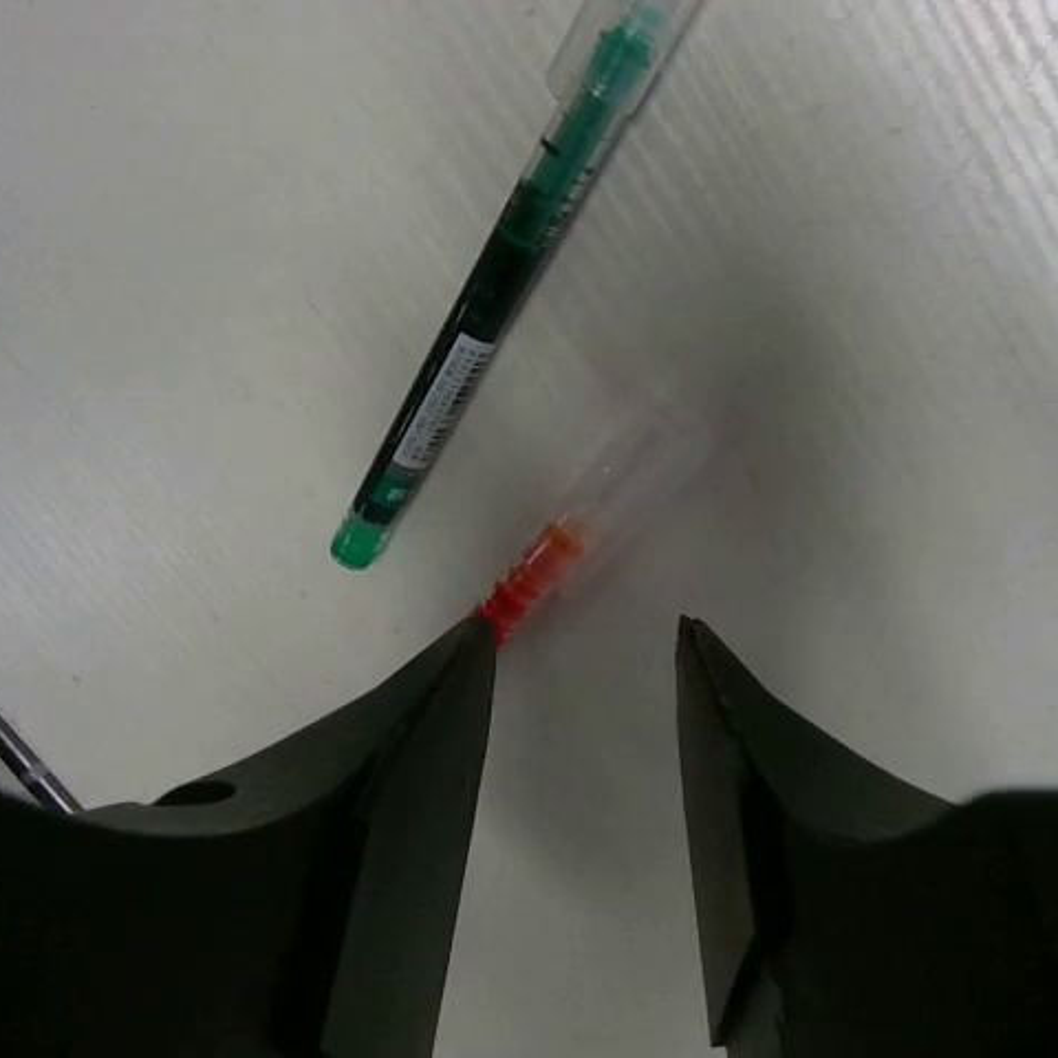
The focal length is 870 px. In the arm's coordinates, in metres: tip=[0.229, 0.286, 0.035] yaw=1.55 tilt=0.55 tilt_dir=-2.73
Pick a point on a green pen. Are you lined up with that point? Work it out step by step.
Green pen: pixel (616, 45)
Where the gripper would land: (618, 582)
Error right in the image ≈ 0.001 m
Error up in the image ≈ 0.092 m
Image right, in the arm's axes = (cos(yaw), sin(yaw)) = (cos(1.55), sin(1.55)) = (0.021, 1.000)
Image up, in the arm's axes = (-sin(yaw), cos(yaw)) = (-1.000, 0.021)
Move = error right × image right + error up × image up = 0.001 × (0.021, 1.000) + 0.092 × (-1.000, 0.021) = (-0.092, 0.003) m
Target = tip + move = (0.229, 0.286) + (-0.092, 0.003) = (0.137, 0.289) m
Length of the move = √((-0.092)² + 0.003²) = 0.092 m
Lined up (within 0.02 m)? 0.092 ≥ 0.02, so no
